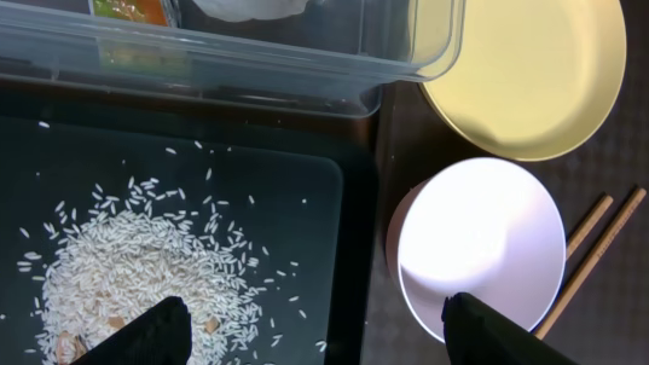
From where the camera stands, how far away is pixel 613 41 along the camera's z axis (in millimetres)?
311

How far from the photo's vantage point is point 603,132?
1.084 ft

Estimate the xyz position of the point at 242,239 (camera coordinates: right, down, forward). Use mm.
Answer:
(-53, 37, 253)

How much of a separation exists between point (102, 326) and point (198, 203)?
90 millimetres

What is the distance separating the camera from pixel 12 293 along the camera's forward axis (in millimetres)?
218

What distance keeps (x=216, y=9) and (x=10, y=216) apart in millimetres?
170

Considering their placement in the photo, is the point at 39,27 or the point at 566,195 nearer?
the point at 39,27

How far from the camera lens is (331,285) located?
0.27 m

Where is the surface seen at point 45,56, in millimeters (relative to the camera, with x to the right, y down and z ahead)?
(-157, -71, 214)

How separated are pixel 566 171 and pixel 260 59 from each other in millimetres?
276

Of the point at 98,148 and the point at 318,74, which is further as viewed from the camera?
the point at 98,148

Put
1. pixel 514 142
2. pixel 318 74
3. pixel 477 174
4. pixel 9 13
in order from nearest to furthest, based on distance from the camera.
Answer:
pixel 9 13 < pixel 318 74 < pixel 477 174 < pixel 514 142

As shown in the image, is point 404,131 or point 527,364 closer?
point 527,364

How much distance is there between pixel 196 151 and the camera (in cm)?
24.5

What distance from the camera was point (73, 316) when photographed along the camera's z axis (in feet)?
0.74

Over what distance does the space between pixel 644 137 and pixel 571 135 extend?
3.75 inches

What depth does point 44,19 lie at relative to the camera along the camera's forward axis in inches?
5.42

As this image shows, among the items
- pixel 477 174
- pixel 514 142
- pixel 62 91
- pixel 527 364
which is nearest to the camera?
pixel 527 364

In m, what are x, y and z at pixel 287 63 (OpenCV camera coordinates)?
(-0.016, -0.050, 0.164)

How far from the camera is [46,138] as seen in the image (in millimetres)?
223

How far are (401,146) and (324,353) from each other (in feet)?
0.50

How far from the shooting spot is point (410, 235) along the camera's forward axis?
278 millimetres

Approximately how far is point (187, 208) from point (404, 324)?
17.0 cm
